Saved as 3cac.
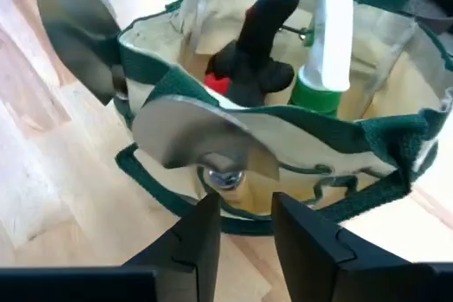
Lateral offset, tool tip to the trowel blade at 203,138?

1.9 cm left

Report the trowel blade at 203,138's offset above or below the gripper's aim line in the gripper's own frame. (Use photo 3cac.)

2.2 cm up

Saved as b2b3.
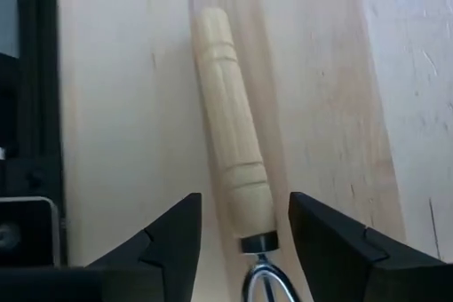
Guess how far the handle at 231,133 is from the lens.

12.0 cm

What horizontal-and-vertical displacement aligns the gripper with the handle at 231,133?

0.8 cm left / 2.3 cm up

